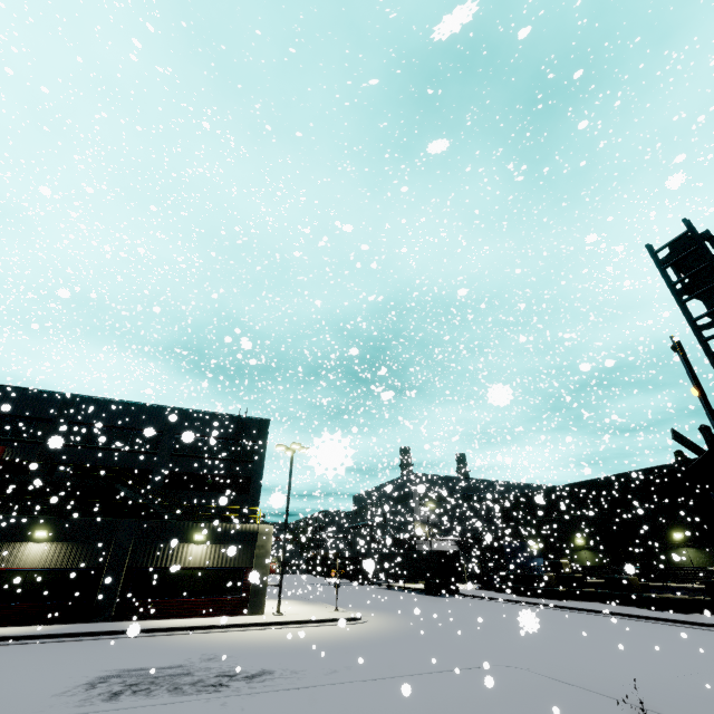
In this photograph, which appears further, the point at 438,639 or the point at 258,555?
the point at 258,555

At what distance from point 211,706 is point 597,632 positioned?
19.0 metres

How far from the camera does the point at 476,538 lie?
177 feet

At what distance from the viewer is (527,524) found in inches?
1855

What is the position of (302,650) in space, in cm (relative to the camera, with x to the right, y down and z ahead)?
(-211, 1145, 1391)

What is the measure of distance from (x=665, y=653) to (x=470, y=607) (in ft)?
51.8

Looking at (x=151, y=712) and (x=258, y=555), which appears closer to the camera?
(x=151, y=712)

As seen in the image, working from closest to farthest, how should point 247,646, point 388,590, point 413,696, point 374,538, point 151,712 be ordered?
1. point 151,712
2. point 413,696
3. point 247,646
4. point 388,590
5. point 374,538

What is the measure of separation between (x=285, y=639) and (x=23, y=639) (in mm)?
11079

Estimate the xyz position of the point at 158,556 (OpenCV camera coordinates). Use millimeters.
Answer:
(-11631, 11697, 20969)

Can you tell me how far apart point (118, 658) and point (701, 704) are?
1758 cm

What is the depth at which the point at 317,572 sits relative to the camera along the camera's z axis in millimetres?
50812

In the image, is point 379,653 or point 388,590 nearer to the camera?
point 379,653

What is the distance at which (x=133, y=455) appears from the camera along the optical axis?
29.7 m

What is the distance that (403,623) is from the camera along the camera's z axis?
20.2 meters

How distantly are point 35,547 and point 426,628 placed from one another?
838 inches

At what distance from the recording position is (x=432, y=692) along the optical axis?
342 inches

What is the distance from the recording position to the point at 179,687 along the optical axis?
32.3ft

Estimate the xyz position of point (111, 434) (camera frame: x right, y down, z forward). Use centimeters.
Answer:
(-2059, 649, 2988)

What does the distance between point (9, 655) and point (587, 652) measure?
21778mm

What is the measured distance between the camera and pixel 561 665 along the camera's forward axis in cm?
1202

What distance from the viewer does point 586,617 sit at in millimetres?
22297

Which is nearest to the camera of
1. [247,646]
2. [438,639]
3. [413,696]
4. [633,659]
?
[413,696]
